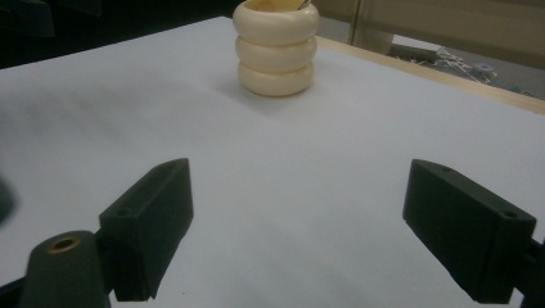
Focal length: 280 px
Between the surface at x=306, y=60 and the surface at x=238, y=149, which is at greater depth?
the surface at x=306, y=60
Tell me whether the surface at x=117, y=69 is closer to the camera than the holder @ x=276, y=45. Return a boolean.
false
which of the surface at x=333, y=188 and the surface at x=84, y=86 does the camera see from farther away
the surface at x=84, y=86
Say the depth of the surface at x=417, y=18. Report lengths in cm.
154.1 cm
How far is it from the holder @ x=276, y=45 over to the surface at x=387, y=167, in cm?
17.7 cm
Give me the depth of the surface at x=387, y=167. Report lengths in cm.
25.9 cm
Can you measure the surface at x=238, y=149 to the surface at x=417, y=18, in cm?
169.0 cm
